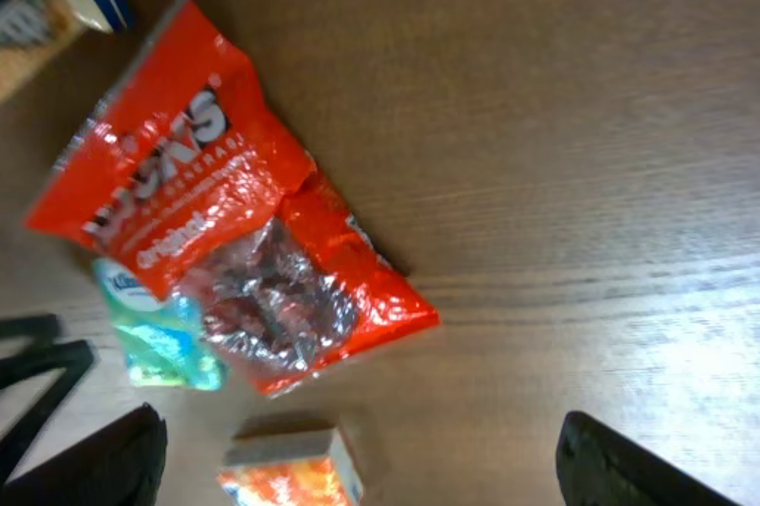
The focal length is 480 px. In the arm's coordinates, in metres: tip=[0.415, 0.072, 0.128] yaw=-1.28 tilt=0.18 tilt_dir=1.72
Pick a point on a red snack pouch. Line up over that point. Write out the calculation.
Red snack pouch: at (191, 192)
Where the gripper would land: (413, 219)
Gap right in the picture ≈ -0.079 m
Gap up in the picture ≈ 0.022 m
Picture right, in the arm's axes = (cos(yaw), sin(yaw)) = (cos(-1.28), sin(-1.28)) = (0.287, -0.958)
Picture up, in the arm's axes = (-sin(yaw), cos(yaw)) = (0.958, 0.287)
Move = gap right · picture right + gap up · picture up = -0.079 · (0.287, -0.958) + 0.022 · (0.958, 0.287) = (-0.002, 0.082) m
New position = tip + move = (0.415, 0.072) + (-0.002, 0.082) = (0.413, 0.154) m
Distance to move = √((-0.002)² + 0.082²) = 0.082 m
Lined up to begin with (within 0.02 m)? 0.082 ≥ 0.02, so no
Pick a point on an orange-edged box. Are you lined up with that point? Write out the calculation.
Orange-edged box: at (289, 478)
Where the gripper would land: (413, 219)
Gap right in the picture ≈ -0.059 m
Gap up in the picture ≈ -0.149 m
Picture right, in the arm's axes = (cos(yaw), sin(yaw)) = (cos(-1.28), sin(-1.28)) = (0.287, -0.958)
Picture up, in the arm's axes = (-sin(yaw), cos(yaw)) = (0.958, 0.287)
Move = gap right · picture right + gap up · picture up = -0.059 · (0.287, -0.958) + (-0.149) · (0.958, 0.287) = (-0.160, 0.014) m
New position = tip + move = (0.415, 0.072) + (-0.160, 0.014) = (0.255, 0.086) m
Distance to move = √((-0.160)² + 0.014²) = 0.161 m
Lined up (within 0.02 m)? 0.161 ≥ 0.02, so no
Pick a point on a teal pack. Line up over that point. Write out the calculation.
Teal pack: at (167, 356)
Where the gripper would land: (413, 219)
Gap right in the picture ≈ -0.121 m
Gap up in the picture ≈ -0.074 m
Picture right, in the arm's axes = (cos(yaw), sin(yaw)) = (cos(-1.28), sin(-1.28)) = (0.287, -0.958)
Picture up, in the arm's axes = (-sin(yaw), cos(yaw)) = (0.958, 0.287)
Move = gap right · picture right + gap up · picture up = -0.121 · (0.287, -0.958) + (-0.074) · (0.958, 0.287) = (-0.106, 0.095) m
New position = tip + move = (0.415, 0.072) + (-0.106, 0.095) = (0.309, 0.167) m
Distance to move = √((-0.106)² + 0.095²) = 0.142 m
Lined up to begin with (within 0.02 m)? 0.142 ≥ 0.02, so no
